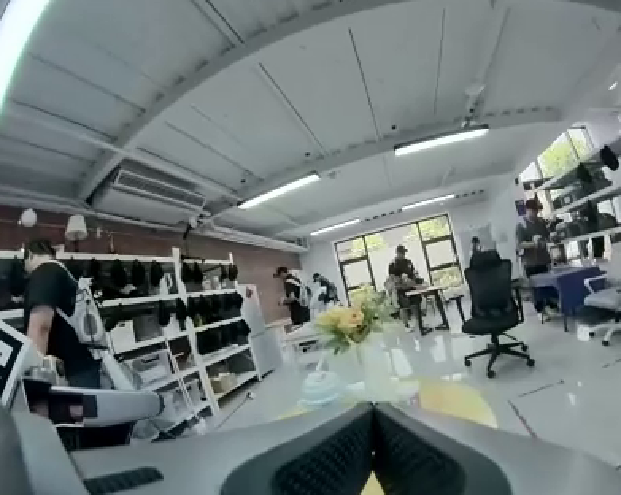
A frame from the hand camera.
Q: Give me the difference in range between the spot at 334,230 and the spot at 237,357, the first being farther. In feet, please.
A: Roughly 6.1 ft.
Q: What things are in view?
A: There are several people, shelves full of dark items, office chairs, tables, flowers, windows and ceiling lights.
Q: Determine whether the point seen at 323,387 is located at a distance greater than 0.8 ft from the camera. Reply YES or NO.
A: YES.
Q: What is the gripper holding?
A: Nothing that can be seen.
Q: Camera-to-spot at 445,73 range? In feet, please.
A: Roughly 6.3 ft.
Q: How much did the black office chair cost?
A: I can't tell the chair's price from a photo.
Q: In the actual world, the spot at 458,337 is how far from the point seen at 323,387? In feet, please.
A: Roughly 10.2 ft.
